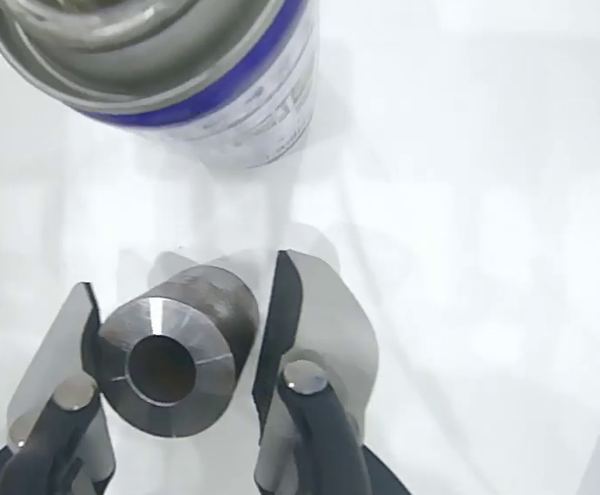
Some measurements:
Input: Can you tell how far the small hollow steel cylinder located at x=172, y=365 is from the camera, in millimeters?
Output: It's roughly 93 millimeters from the lens.
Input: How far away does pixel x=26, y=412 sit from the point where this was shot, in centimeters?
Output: About 7.4 centimeters from the camera.
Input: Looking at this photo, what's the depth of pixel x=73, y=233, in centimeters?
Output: Estimated at 14.6 centimeters.
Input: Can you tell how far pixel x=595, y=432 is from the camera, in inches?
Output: Around 5.8 inches.
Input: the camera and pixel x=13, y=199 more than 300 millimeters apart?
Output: no
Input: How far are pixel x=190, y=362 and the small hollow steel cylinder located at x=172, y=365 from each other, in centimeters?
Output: About 0.4 centimeters, straight-line.
